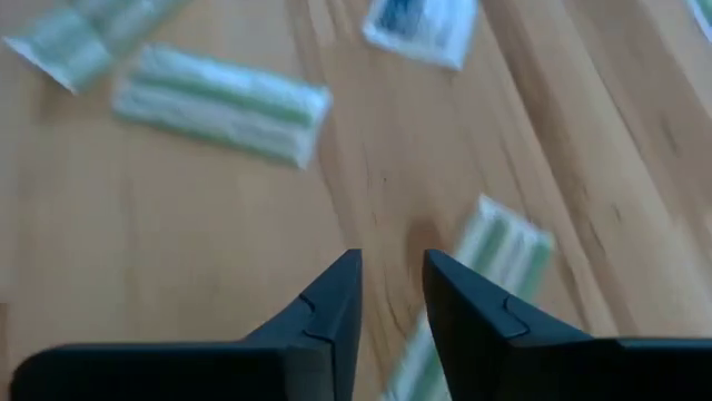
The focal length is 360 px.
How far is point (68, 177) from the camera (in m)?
0.145
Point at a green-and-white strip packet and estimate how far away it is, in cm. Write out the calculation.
Location: (234, 105)
Opposite edges: (131, 76), (319, 129)
Apparent size = √((319 - 131)² + (129 - 76)²) = 195 px
Real size ≈ 8.9 cm
Depth = focal length · real size / apparent size = 360 · 8.9 / 195 = 16.4 cm
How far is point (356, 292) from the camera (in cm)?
8.2
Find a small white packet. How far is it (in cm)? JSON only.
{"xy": [418, 28], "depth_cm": 17.7}
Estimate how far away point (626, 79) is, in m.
0.174
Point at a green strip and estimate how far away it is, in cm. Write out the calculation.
Location: (283, 113)
Opposite edges: (137, 74), (311, 119)
Apparent size = √((311 - 137)² + (119 - 74)²) = 180 px
Real size ≈ 8.2 cm
Depth = focal length · real size / apparent size = 360 · 8.2 / 180 = 16.4 cm
